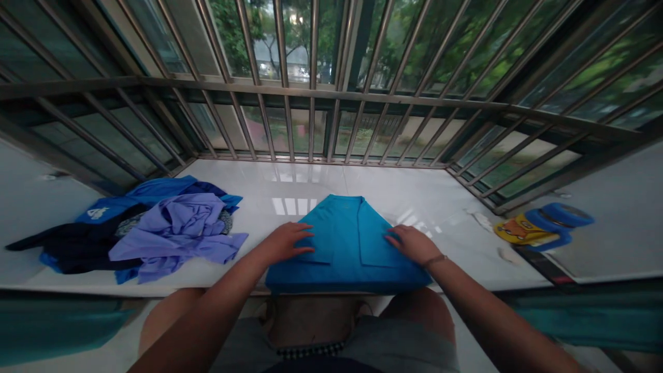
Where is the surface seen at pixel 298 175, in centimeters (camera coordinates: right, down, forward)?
(-17.4, -5.1, 99.8)

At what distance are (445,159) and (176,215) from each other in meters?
1.282

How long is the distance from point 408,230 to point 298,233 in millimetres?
313

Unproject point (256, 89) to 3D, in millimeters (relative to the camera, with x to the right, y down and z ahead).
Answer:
(-253, -437, 578)

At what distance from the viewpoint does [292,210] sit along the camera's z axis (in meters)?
1.405

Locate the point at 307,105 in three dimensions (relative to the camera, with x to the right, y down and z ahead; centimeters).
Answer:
(-8.3, -44.3, 70.8)

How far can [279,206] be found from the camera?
4.454 ft

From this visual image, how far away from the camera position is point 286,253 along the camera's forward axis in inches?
16.03

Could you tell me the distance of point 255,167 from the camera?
3.029ft

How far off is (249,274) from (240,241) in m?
0.207

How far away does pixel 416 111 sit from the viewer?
70.0 cm

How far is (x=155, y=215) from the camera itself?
0.410 metres

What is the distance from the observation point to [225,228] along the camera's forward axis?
1.745 feet

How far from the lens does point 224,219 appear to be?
54.1cm

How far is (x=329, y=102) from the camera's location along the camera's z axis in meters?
0.676

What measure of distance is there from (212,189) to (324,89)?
2.272 ft

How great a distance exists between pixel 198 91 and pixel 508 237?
1.319 metres

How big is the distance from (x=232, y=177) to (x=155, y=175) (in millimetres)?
380
